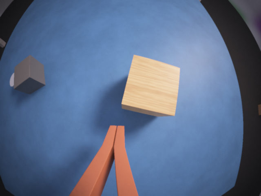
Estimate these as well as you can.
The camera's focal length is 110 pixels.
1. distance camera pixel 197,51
Somewhere near 0.197 metres.
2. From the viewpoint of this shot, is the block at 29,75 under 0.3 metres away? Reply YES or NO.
YES
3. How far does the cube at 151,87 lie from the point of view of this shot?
Maybe 0.114 metres.
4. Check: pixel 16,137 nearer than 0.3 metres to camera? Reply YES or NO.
YES
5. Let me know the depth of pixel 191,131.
Pixel 191,131 sits about 0.166 metres away.
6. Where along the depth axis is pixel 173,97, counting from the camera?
I'd say 0.114 metres.
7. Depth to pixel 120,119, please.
Around 0.162 metres.
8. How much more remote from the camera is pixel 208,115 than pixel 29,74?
Just about 0.056 metres.
